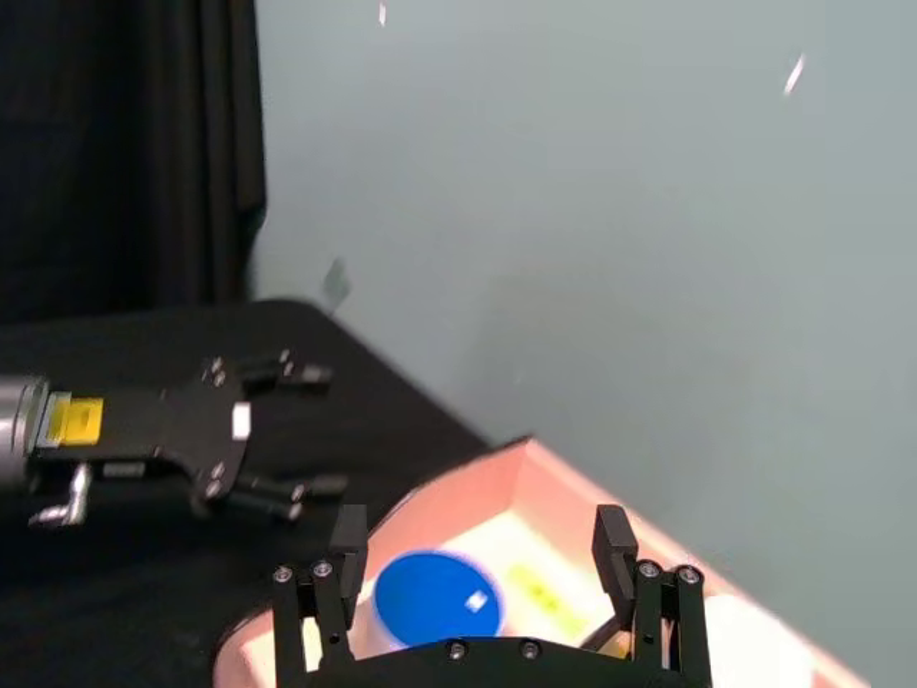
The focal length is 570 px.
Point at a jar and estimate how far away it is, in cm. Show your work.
Pixel: (437, 599)
Edges: (372, 606), (496, 587)
Size in pixels = √((496 − 372)² + (606 − 587)²) = 125 px
Actual size ≈ 5.0 cm
Depth = focal length × actual size / size in pixels = 570 × 5.0 / 125 = 22.8 cm
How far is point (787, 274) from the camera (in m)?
0.350
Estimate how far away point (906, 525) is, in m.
0.325
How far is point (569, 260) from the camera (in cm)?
47.6
